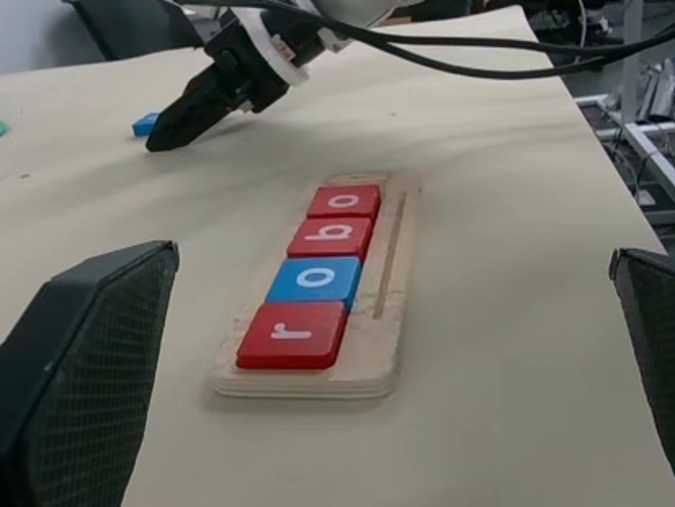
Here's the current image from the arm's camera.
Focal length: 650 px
Q: Who's closer to the camera, the surface at 98,298 or the surface at 618,218? Tell me briefly.
A: The closer one is the surface at 98,298.
Q: Determine whether the surface at 615,278 is positioned at a distance of less than 240 millimeters from the camera. Return a boolean.
A: true
Q: Quick one: depth of the surface at 147,321? I need it in mm. Tell me briefly.
A: Depth: 88 millimeters.
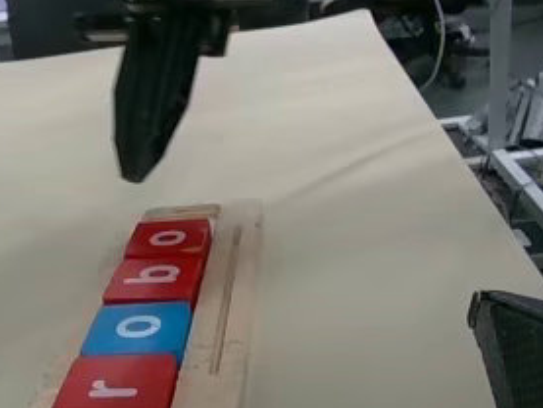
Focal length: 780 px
Q: Who's closer to the camera, the surface at 502,236 or the surface at 506,361? Tell me briefly.
A: The closer one is the surface at 506,361.
Q: Determine whether the surface at 185,405 is positioned at a distance of less than 100 millimeters from the camera. Return a boolean.
A: false
Q: Quick one: depth of the surface at 457,163? I need it in mm. Tell me briefly.
A: Depth: 378 millimeters.
